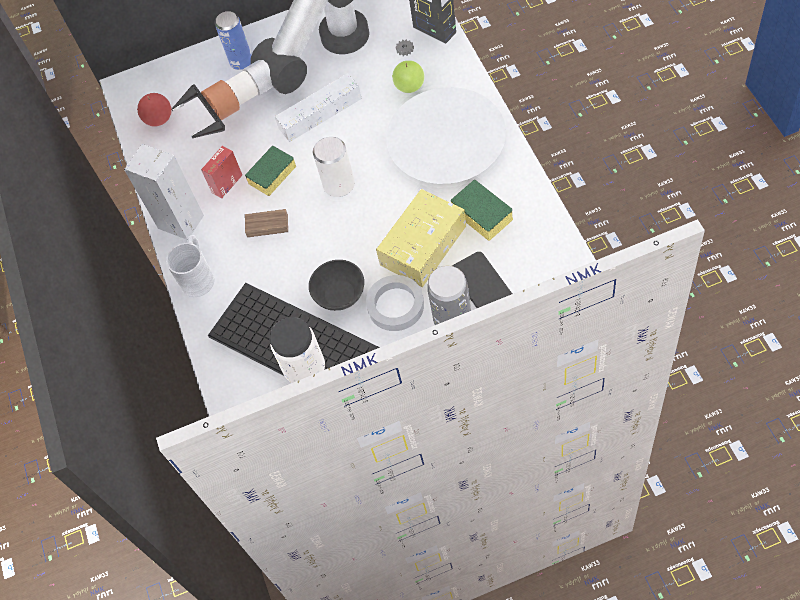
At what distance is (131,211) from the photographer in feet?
11.191

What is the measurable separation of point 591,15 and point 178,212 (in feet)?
6.429

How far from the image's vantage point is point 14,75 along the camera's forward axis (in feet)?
6.952

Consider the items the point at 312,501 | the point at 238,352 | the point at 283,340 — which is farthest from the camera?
the point at 238,352

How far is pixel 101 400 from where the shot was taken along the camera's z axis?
5.714 ft

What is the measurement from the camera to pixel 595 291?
1.544 metres

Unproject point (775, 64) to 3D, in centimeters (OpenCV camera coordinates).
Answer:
(108.7, -68.2, 314.3)

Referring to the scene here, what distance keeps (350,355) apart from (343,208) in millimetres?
340

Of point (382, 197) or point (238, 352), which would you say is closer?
point (238, 352)

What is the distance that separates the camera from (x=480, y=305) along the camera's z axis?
203.8 cm

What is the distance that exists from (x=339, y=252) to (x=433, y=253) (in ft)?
0.673

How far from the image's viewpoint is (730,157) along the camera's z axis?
325.1 centimetres

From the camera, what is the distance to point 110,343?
2005 millimetres

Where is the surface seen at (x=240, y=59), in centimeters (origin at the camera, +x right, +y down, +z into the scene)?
(-34.8, -52.4, 236.8)

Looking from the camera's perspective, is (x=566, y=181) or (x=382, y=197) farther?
(x=566, y=181)

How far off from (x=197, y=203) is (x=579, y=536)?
1206 millimetres

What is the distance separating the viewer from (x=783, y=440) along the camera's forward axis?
2.814 metres
